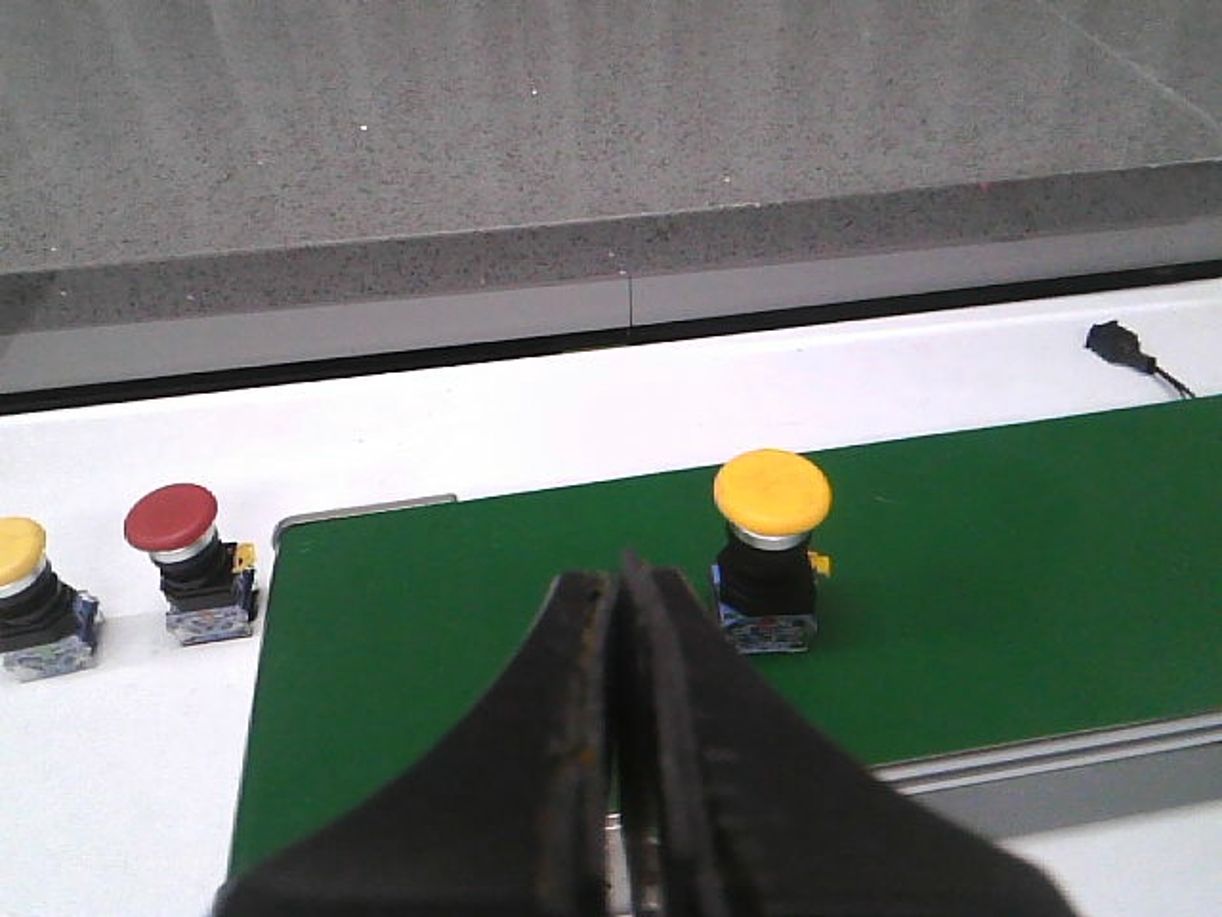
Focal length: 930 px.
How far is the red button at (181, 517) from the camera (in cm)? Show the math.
Real size ≈ 3.8 cm
Edge pixels: (126, 517), (214, 517)
Apparent size = 214 − 126 = 88 px
Depth = focal length × real size ÷ apparent size = 930 × 3.8 ÷ 88 = 40.2 cm
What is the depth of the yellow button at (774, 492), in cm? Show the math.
Real size ≈ 4.0 cm
Edge pixels: (715, 492), (831, 492)
Apparent size = 831 − 715 = 116 px
Depth = focal length × real size ÷ apparent size = 930 × 4.0 ÷ 116 = 32.1 cm
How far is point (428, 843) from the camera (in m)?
0.06
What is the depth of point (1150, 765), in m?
0.34
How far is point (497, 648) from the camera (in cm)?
35.7
